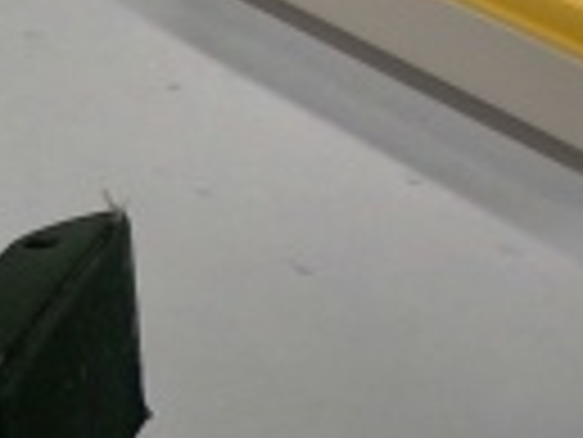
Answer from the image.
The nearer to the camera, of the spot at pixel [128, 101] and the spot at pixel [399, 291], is the spot at pixel [399, 291].
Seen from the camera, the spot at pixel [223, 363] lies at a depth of 155 millimeters.
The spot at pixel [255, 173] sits 181 millimeters from the camera.
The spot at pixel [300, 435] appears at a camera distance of 146 millimeters.
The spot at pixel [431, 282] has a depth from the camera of 162 millimeters.
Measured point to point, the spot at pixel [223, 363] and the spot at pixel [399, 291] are 31 millimeters apart.
